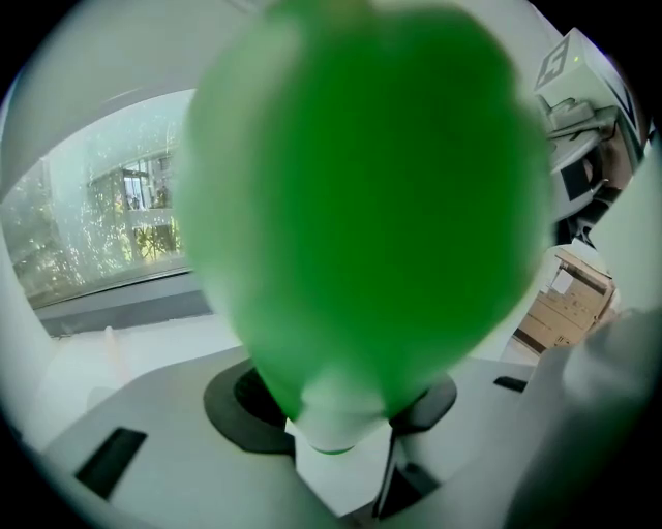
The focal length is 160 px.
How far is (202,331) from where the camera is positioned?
16.7cm

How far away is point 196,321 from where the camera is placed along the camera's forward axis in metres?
0.176
